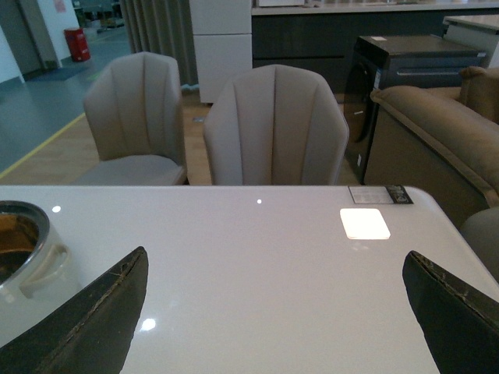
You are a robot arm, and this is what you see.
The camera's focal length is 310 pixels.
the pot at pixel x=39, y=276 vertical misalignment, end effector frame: down by 205mm
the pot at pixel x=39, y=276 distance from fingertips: 384mm
